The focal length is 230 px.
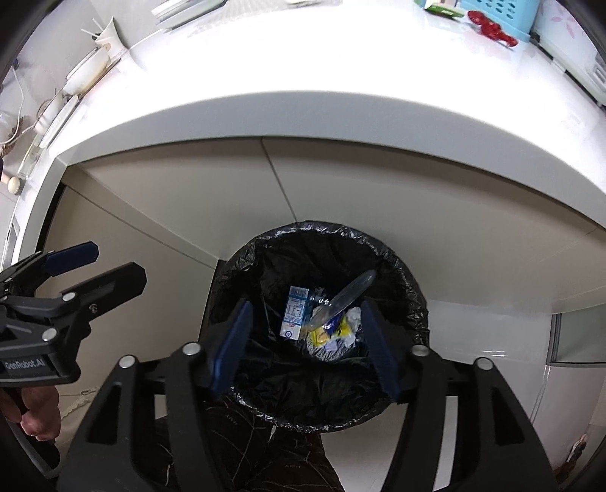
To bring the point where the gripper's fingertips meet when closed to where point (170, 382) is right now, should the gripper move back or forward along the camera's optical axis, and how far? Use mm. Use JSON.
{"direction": "back", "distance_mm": 74}

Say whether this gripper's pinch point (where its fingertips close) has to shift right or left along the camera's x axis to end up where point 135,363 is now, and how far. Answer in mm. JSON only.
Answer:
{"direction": "left", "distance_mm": 64}

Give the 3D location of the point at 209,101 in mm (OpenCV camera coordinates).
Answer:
(-62, -91, 117)

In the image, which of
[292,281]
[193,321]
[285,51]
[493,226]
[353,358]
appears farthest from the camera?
[193,321]

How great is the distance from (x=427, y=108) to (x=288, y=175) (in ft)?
0.504

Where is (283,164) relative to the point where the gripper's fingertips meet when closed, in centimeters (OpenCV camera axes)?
(-2.4, -11.3, 7.6)

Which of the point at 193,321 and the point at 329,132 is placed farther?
the point at 193,321

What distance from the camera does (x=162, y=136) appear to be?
0.153 metres

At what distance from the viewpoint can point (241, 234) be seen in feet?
1.548

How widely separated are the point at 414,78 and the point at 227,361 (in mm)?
169

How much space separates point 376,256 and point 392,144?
0.601 ft

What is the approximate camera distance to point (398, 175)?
0.589 feet

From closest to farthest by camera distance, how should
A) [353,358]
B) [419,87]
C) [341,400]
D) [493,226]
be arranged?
[419,87] < [493,226] < [341,400] < [353,358]

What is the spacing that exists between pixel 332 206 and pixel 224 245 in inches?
17.37

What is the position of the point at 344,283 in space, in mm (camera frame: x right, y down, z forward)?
(70, 72, 454)

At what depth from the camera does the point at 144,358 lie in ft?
1.726

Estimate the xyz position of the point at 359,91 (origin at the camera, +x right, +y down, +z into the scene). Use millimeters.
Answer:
(25, -78, 97)

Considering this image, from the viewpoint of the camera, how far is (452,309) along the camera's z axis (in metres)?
0.790

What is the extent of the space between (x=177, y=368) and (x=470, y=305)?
1028 millimetres

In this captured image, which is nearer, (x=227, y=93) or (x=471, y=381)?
(x=471, y=381)

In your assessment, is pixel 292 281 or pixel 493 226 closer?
pixel 493 226

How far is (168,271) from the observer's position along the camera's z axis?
2.044 feet

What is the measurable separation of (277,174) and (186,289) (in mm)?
670

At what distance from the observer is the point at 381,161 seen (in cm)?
16.9

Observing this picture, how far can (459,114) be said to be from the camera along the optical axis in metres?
0.087

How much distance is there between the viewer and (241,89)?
0.111 meters

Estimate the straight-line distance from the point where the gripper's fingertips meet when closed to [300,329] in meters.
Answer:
0.347
